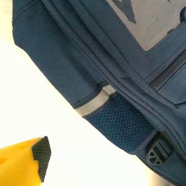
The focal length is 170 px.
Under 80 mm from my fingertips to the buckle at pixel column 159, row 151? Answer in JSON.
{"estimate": false}

